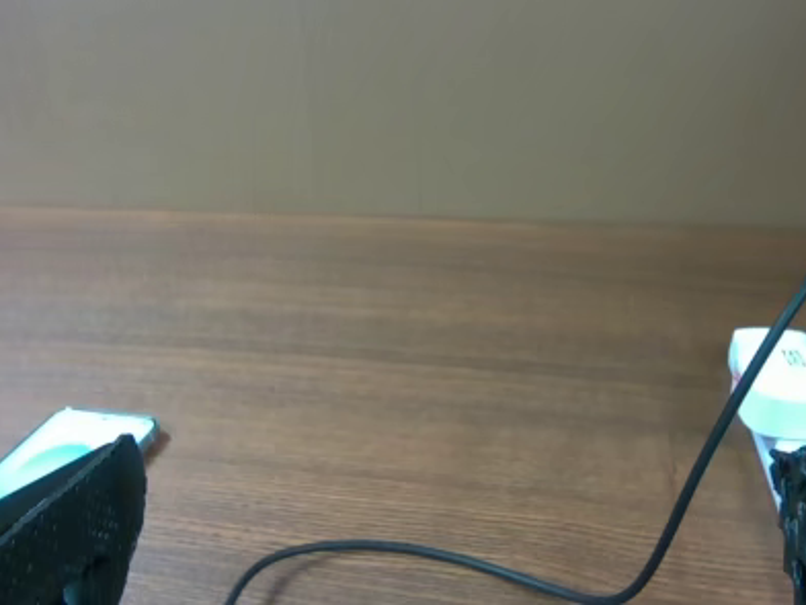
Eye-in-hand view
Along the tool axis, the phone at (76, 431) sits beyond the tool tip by 21.9cm.
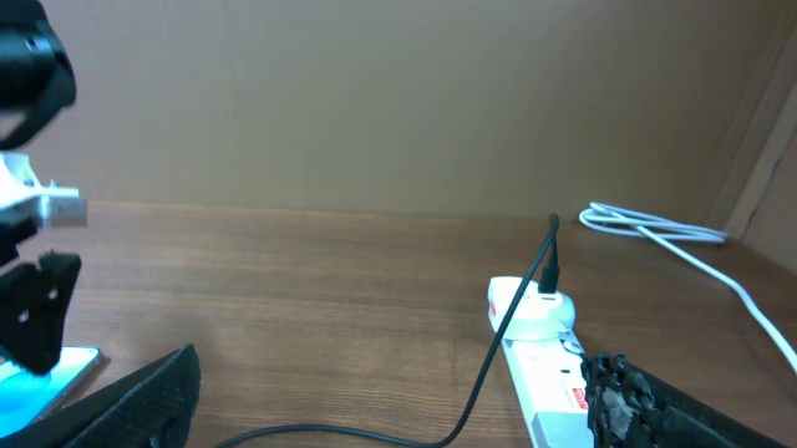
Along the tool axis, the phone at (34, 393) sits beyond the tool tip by 14.1cm.
